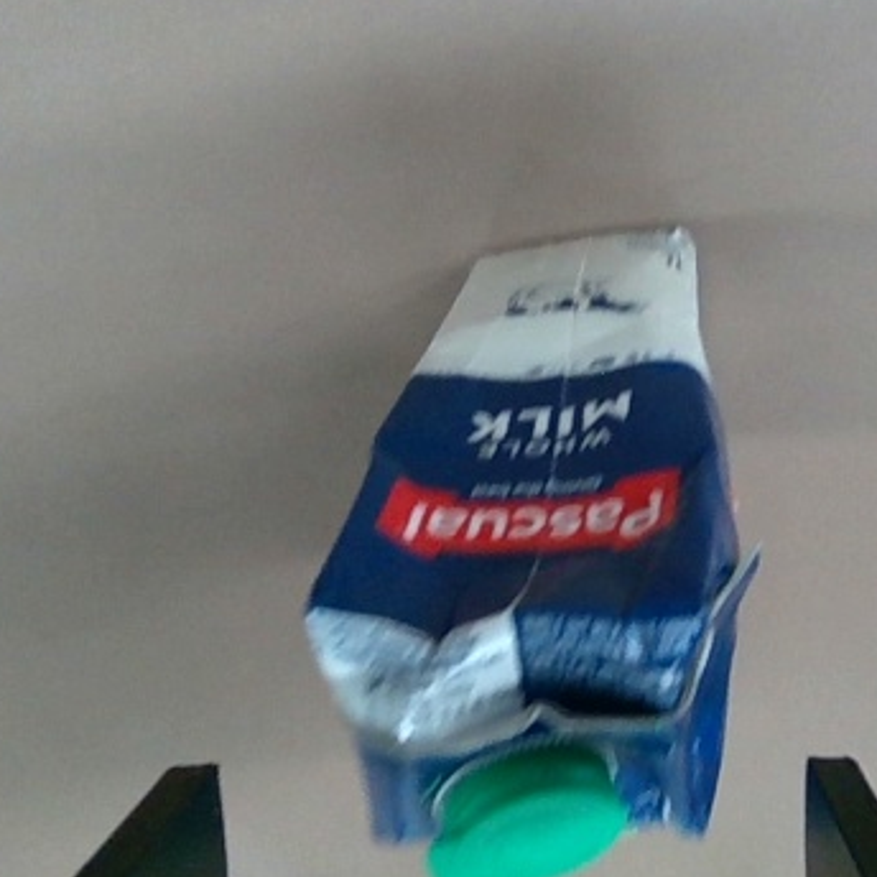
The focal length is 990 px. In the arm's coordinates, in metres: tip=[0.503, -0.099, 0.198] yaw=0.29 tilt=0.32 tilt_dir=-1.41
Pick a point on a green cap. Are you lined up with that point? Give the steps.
Green cap: pixel (526, 819)
Spot straight below the gripper: (514, 776)
Offset right in the picture ~ 0.001 m
Offset up in the picture ~ -0.006 m
Picture right, in the arm's axes = (cos(yaw), sin(yaw)) = (cos(0.29), sin(0.29)) = (0.958, 0.286)
Picture up, in the arm's axes = (-sin(yaw), cos(yaw)) = (-0.286, 0.958)
Move = offset right * picture right + offset up * picture up = 0.001 * (0.958, 0.286) + (-0.006) * (-0.286, 0.958) = (0.003, -0.005) m
New position = tip + move = (0.503, -0.099) + (0.003, -0.005) = (0.506, -0.104) m
Distance to move = sqrt(0.003**2 + (-0.005)**2) = 0.006 m
Lined up (within 0.02 m)? 0.006 < 0.02, so yes
